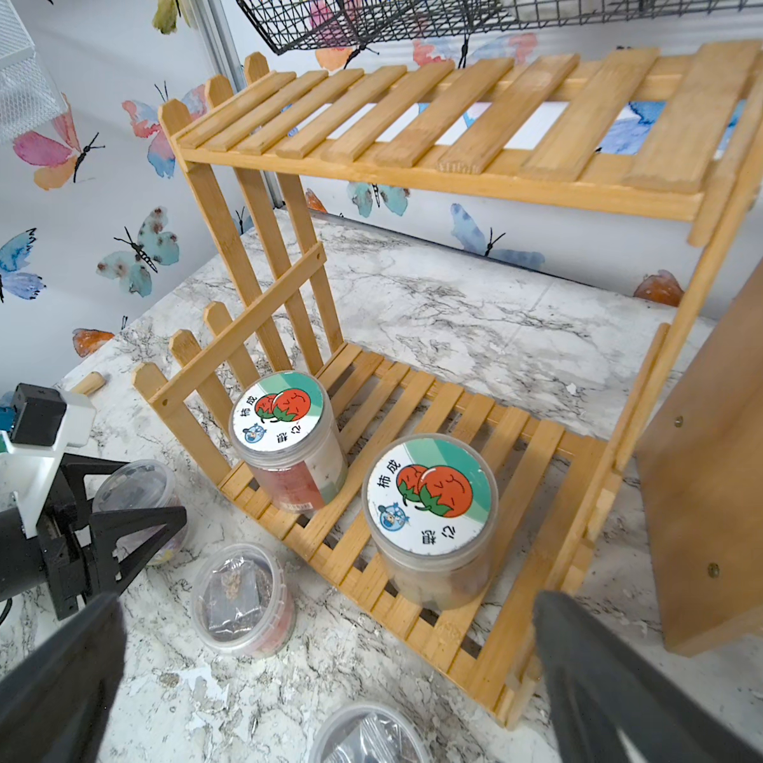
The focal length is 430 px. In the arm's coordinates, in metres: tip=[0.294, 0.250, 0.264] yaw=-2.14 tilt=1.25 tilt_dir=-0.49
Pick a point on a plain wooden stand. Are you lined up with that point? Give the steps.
Plain wooden stand: at (674, 184)
Spot straight below the gripper: (405, 747)
Gap right in the image ≈ 0.114 m
Gap up in the image ≈ 0.097 m
Image right, in the arm's axes = (cos(yaw), sin(yaw)) = (cos(-2.14), sin(-2.14)) = (-0.539, -0.842)
Image up, in the arm's axes = (-sin(yaw), cos(yaw)) = (0.842, -0.539)
Move = gap right × image right + gap up × image up = 0.114 × (-0.539, -0.842) + 0.097 × (0.842, -0.539) = (0.020, -0.148) m
Target = tip + move = (0.294, 0.250) + (0.020, -0.148) = (0.314, 0.102) m
Length of the move = √(0.020² + (-0.148)²) = 0.149 m
Lined up (within 0.02 m)? 0.149 ≥ 0.02, so no
